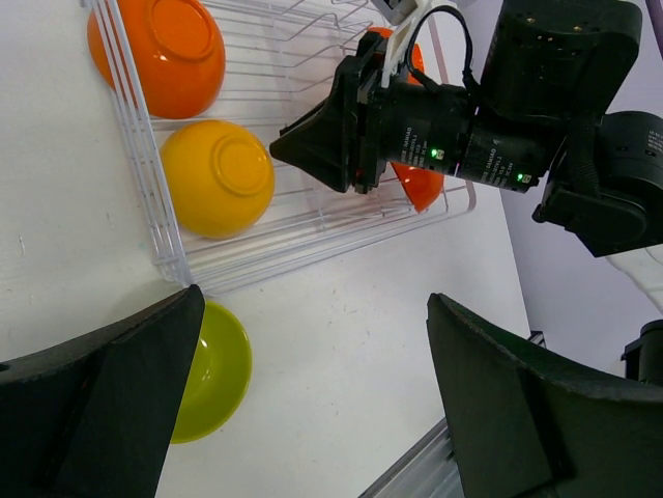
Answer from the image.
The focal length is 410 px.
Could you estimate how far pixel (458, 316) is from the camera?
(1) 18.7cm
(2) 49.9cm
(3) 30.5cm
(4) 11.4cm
(4) 11.4cm
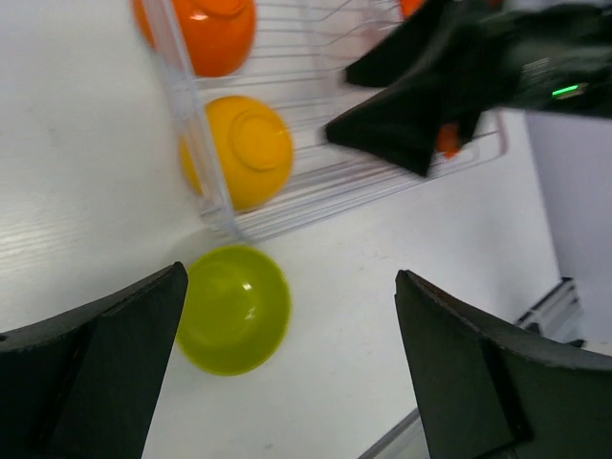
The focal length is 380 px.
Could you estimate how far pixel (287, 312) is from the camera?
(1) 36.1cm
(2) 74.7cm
(1) 36.1cm
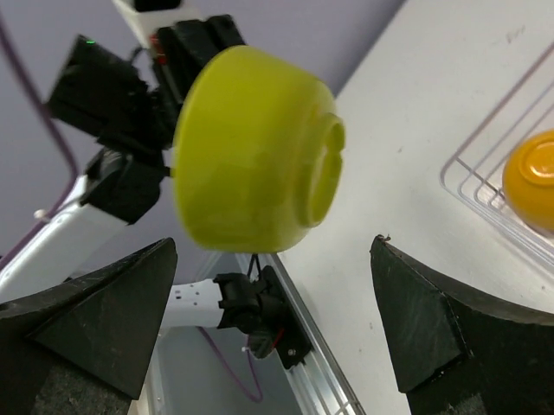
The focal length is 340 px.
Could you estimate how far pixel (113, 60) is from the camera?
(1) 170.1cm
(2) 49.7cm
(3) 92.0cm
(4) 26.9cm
(4) 26.9cm
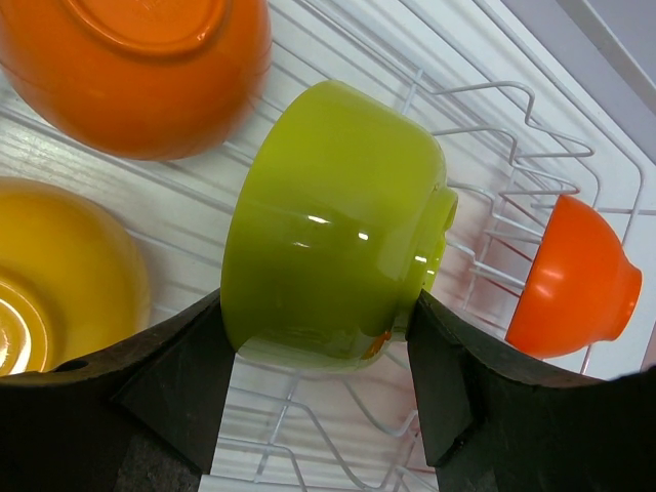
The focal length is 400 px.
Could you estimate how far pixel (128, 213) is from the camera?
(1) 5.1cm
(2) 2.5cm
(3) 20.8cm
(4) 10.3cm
(3) 20.8cm
